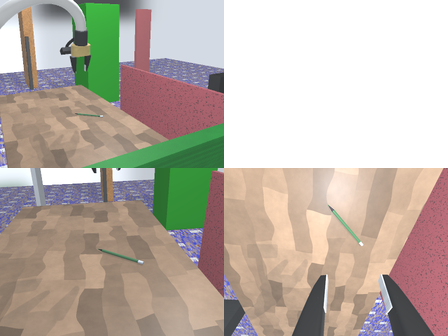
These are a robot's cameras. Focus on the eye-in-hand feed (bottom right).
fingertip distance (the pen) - 8.0 inches.
